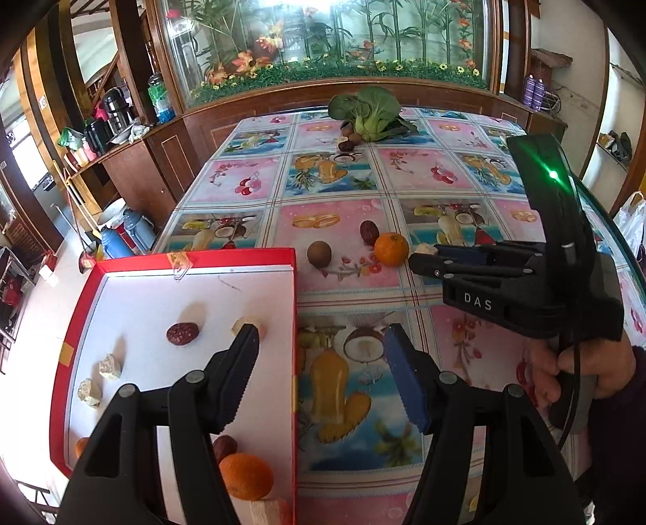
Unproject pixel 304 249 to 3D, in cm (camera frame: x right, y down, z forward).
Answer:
(-1.6, -1.6, 24.3)

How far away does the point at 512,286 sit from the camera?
3.78 inches

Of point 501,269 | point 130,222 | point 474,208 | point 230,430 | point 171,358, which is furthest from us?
point 130,222

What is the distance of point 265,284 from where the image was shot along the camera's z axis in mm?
213

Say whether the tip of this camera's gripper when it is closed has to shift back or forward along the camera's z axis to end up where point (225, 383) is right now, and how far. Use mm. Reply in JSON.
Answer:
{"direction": "back", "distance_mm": 58}

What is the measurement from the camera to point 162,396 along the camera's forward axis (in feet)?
0.21

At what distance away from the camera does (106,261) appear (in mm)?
209

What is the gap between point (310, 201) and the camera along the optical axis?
28.9cm

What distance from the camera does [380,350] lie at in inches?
6.78

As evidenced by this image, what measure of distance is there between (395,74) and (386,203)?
1.12 m

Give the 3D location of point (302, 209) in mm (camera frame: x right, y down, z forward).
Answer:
(-20, -66, 281)

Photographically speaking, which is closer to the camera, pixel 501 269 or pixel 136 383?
pixel 501 269

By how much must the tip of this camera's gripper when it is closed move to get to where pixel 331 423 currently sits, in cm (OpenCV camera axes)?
(0.8, 7.0, 1.1)

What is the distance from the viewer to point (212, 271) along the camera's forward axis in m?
0.22

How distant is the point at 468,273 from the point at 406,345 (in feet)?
0.22

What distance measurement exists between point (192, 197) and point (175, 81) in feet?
3.76

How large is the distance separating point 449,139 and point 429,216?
265 millimetres

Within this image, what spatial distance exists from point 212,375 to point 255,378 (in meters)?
0.10

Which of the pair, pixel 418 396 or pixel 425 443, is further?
pixel 425 443

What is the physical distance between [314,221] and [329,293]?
9.4 cm

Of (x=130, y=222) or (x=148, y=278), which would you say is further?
(x=130, y=222)

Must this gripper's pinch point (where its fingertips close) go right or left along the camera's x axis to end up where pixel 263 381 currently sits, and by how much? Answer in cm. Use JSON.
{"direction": "left", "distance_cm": 4.0}

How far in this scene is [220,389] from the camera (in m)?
0.07

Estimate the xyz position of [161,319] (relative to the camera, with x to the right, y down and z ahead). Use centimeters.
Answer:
(-14.6, 4.9, 19.1)

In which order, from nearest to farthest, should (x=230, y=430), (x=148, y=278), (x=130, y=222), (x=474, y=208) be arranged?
(x=230, y=430) < (x=148, y=278) < (x=474, y=208) < (x=130, y=222)

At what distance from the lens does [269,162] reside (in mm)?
368

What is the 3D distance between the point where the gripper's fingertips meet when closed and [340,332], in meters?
0.06
